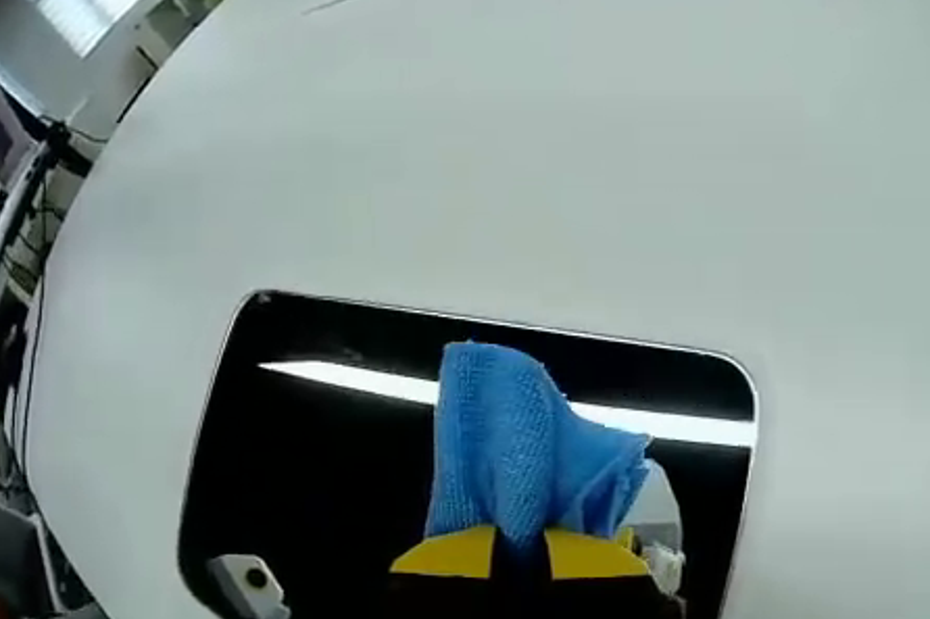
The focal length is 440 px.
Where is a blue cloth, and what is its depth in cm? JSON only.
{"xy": [524, 467], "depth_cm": 10.8}
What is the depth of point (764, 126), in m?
0.17
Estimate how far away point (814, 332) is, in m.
0.13
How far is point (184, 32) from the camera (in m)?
2.49
